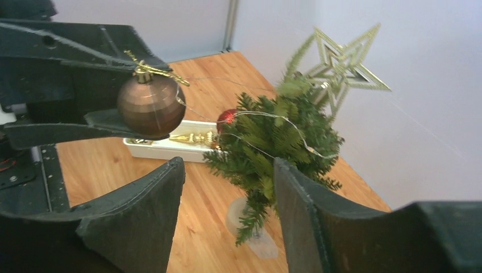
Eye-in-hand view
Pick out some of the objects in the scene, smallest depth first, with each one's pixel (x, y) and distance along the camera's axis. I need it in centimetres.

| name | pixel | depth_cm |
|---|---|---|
| small green christmas tree | [250, 144] | 30.7 |
| gold ornament | [208, 139] | 66.4 |

